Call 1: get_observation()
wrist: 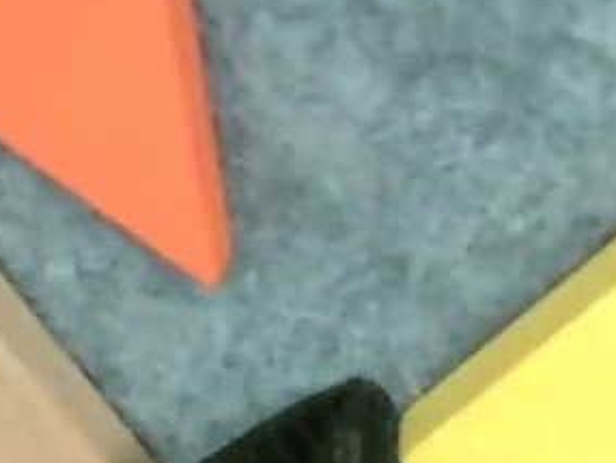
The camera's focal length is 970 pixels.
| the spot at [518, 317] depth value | 10.4 cm |
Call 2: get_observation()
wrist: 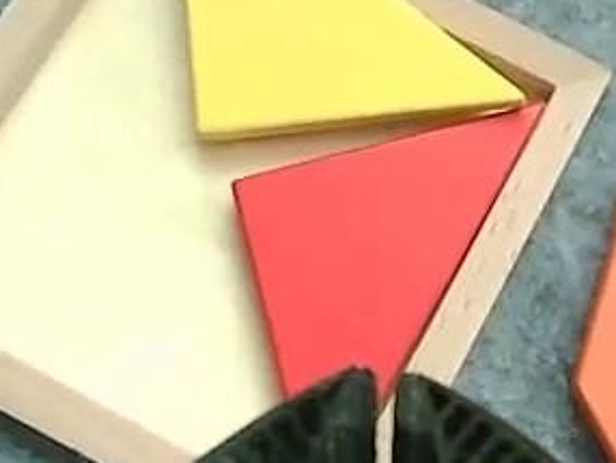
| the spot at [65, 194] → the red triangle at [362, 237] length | 6.3 cm |
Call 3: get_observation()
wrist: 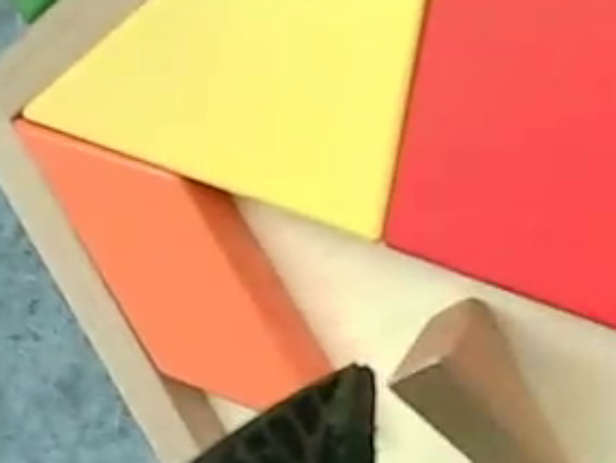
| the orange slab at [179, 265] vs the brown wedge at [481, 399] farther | the orange slab |
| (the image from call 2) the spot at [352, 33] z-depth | 20.3 cm |
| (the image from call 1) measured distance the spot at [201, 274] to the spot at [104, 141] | 1.6 cm |
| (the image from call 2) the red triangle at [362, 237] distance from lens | 19.5 cm |
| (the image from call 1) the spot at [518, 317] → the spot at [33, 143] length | 5.2 cm |
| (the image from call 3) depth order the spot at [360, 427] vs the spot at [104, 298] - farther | the spot at [104, 298] |
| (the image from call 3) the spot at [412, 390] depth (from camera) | 12.6 cm |
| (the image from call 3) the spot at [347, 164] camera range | 13.7 cm |
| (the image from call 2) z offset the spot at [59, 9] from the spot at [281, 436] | 10.5 cm |
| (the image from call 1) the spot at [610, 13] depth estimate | 8.8 cm |
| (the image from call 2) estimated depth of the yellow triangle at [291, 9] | 20.6 cm |
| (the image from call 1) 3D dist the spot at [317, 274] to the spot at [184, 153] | 2.2 cm |
